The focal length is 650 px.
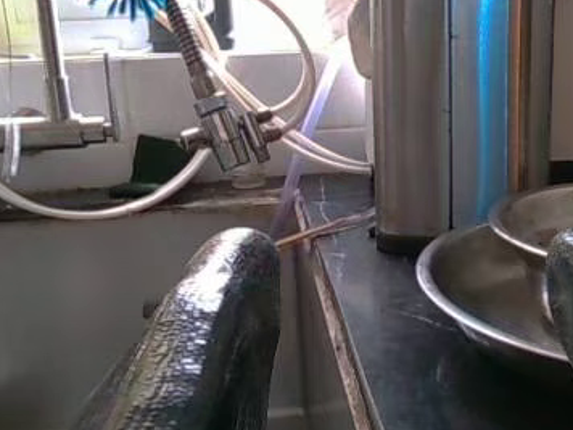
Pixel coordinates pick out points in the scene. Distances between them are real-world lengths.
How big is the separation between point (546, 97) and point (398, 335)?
0.586 feet

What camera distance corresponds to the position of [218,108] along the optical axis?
45.4 cm

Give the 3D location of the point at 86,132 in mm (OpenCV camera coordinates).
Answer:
(-178, -74, 589)

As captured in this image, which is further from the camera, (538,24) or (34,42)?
(34,42)

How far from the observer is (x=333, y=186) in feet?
1.901

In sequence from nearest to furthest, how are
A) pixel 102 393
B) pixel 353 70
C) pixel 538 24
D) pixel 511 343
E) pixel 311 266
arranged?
pixel 102 393
pixel 511 343
pixel 538 24
pixel 311 266
pixel 353 70

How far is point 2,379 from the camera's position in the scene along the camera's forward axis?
2.062 feet

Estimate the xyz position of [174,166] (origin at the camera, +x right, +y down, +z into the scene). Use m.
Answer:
(-0.106, -0.046, 0.623)

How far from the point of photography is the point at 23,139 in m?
0.579

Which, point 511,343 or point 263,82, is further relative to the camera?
point 263,82

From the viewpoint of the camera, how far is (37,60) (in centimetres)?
62.9

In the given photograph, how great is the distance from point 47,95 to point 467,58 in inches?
15.19

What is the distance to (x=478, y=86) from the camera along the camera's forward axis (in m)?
0.361

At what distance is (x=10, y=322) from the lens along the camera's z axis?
0.617 meters

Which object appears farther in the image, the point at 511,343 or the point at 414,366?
the point at 414,366

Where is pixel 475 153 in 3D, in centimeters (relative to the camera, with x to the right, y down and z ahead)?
(11.2, -3.6, 37.0)

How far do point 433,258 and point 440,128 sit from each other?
0.351 ft

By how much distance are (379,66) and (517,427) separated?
24.1 centimetres

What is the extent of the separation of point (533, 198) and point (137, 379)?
0.939ft

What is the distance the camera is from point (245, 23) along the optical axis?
2.120 ft

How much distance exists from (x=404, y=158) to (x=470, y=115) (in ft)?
0.158

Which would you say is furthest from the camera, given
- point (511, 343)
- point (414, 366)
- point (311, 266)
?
point (311, 266)

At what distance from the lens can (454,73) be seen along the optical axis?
36.3 centimetres
